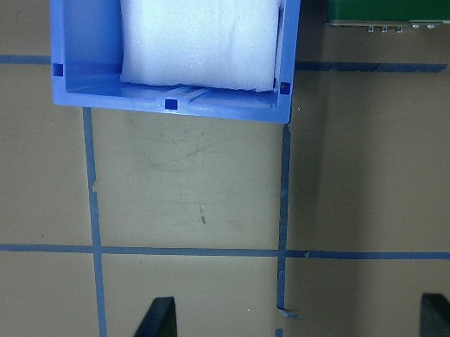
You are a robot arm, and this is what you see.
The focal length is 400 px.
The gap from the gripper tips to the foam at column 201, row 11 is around 346 millimetres.
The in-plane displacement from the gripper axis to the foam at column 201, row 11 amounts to 80 millimetres left and 185 millimetres up.
